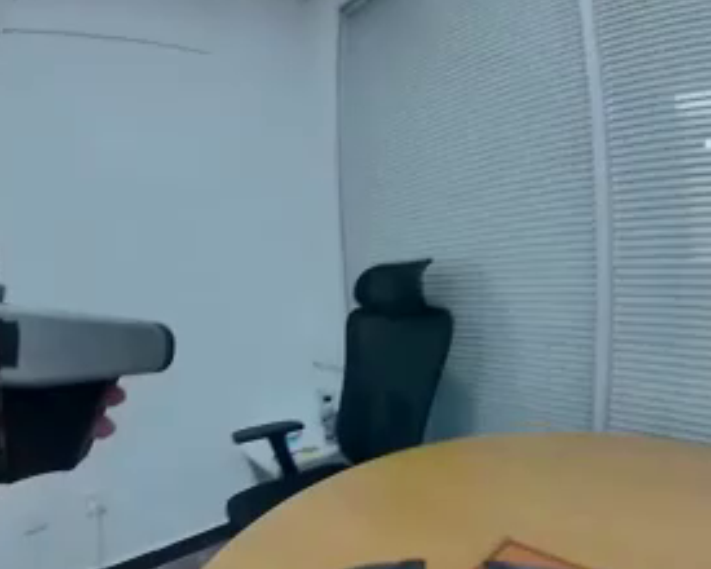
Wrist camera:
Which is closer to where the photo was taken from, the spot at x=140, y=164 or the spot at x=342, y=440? The spot at x=342, y=440.
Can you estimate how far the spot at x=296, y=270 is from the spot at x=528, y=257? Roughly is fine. 1.1 metres.
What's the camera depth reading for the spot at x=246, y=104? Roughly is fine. 1.8 metres.
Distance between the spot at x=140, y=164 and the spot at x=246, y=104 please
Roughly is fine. 0.5 metres.
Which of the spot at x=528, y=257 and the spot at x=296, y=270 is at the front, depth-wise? The spot at x=528, y=257.
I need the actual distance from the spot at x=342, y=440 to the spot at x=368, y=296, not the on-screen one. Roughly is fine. 0.5 metres.
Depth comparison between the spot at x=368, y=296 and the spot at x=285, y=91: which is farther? The spot at x=285, y=91.
